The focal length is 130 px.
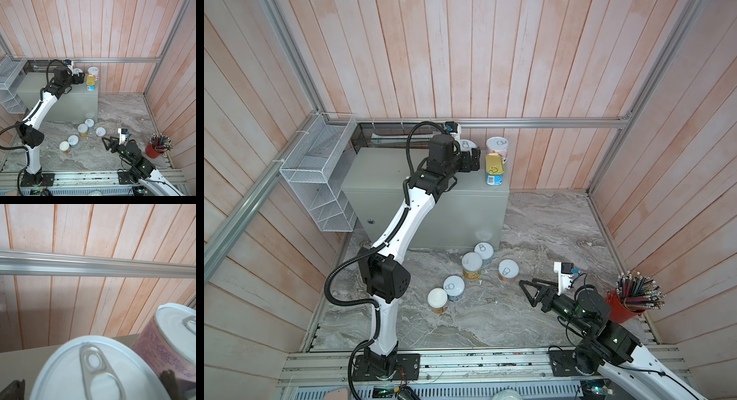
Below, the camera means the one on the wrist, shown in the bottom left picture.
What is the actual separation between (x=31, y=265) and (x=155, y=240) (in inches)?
12.06

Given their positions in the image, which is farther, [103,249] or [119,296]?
[119,296]

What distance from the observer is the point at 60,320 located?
39.3 centimetres

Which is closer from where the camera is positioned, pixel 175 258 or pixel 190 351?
pixel 190 351

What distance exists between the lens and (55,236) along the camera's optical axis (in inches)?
10.12

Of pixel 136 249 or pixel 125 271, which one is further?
pixel 136 249

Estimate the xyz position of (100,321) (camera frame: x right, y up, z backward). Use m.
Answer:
(0.005, -0.065, -0.476)

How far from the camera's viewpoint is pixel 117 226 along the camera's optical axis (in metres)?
0.30

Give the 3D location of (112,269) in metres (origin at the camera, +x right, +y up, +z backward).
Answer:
(0.031, 0.068, -0.312)

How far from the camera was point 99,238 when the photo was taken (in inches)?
11.76

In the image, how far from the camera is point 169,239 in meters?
0.38

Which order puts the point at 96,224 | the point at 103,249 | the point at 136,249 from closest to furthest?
1. the point at 96,224
2. the point at 103,249
3. the point at 136,249

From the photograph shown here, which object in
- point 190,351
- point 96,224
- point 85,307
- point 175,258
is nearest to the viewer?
point 190,351

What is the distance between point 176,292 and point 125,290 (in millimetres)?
258

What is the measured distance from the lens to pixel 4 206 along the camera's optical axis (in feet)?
0.66

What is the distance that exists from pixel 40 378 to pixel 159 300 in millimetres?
555

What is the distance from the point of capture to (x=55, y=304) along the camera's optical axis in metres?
0.35

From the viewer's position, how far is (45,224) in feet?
0.78

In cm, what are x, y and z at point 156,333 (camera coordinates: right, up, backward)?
(5.1, -2.6, -12.2)

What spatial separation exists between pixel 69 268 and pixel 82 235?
2.83 inches

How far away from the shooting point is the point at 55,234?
0.26m

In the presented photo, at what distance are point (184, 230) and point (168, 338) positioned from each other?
37.7cm

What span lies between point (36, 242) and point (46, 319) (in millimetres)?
194
